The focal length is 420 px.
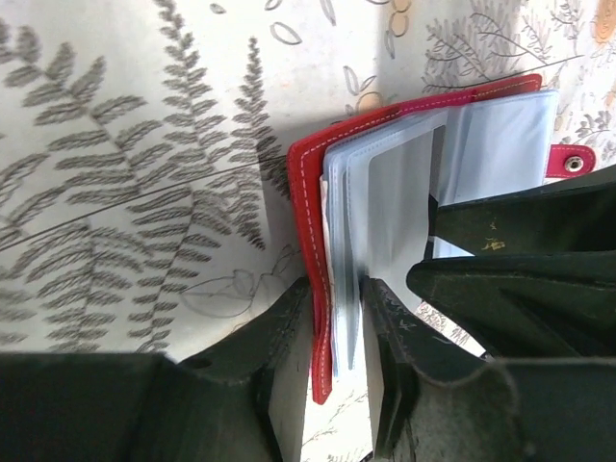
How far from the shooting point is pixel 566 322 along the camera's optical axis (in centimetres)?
12.4

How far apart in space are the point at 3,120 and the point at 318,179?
76 mm

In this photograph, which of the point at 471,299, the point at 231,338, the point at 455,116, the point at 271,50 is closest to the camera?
the point at 231,338

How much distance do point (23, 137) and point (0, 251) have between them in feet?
0.081

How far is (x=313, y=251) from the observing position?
13.5 centimetres

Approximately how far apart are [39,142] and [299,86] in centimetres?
6.6

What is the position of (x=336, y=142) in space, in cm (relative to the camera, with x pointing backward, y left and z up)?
(-13.1, -0.9, 2.8)

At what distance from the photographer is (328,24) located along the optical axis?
4.76 inches

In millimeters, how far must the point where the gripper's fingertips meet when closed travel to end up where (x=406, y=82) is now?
79

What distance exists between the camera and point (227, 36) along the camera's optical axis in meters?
0.105

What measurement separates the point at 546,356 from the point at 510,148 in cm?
10.4

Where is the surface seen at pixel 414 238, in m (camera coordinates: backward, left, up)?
(-0.176, -0.046, -0.003)

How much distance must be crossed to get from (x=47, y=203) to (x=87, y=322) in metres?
0.032

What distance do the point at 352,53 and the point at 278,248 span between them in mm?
67

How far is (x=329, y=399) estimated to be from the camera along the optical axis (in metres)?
0.190

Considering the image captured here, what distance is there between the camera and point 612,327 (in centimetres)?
11.4

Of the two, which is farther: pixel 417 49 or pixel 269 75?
pixel 417 49

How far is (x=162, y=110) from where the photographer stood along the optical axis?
0.333 feet

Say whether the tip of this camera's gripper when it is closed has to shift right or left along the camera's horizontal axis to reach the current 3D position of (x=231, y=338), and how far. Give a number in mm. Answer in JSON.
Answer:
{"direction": "left", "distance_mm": 28}

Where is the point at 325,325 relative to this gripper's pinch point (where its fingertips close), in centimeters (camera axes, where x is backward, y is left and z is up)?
(0.0, 0.5, -1.4)

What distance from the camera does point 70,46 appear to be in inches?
3.41

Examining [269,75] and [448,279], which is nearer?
[269,75]

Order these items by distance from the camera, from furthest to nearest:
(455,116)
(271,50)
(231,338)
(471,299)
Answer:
1. (455,116)
2. (471,299)
3. (271,50)
4. (231,338)

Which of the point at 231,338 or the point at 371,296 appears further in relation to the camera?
the point at 371,296

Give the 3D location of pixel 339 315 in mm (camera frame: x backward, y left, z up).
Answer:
(-149, -12, -31)

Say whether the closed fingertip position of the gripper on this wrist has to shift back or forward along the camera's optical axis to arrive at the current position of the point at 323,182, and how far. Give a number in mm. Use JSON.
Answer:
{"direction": "back", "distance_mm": 21}

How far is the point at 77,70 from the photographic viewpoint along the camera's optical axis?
0.291ft
